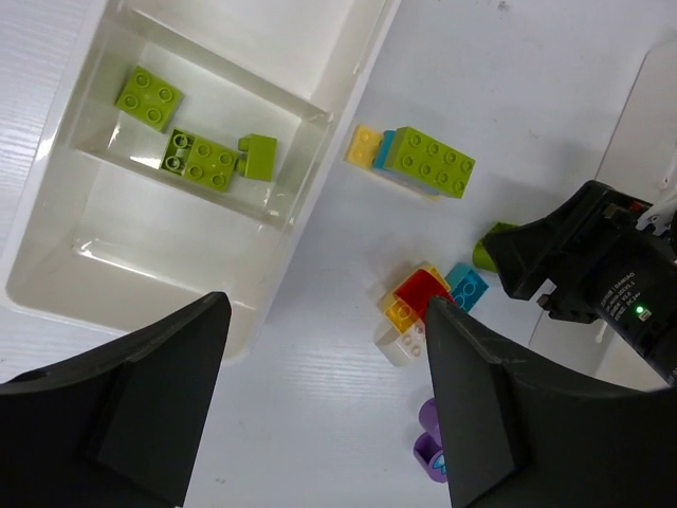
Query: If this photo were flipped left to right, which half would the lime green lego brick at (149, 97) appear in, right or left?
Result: Right
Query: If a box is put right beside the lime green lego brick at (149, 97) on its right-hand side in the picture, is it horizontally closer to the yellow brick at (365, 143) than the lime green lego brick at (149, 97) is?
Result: Yes
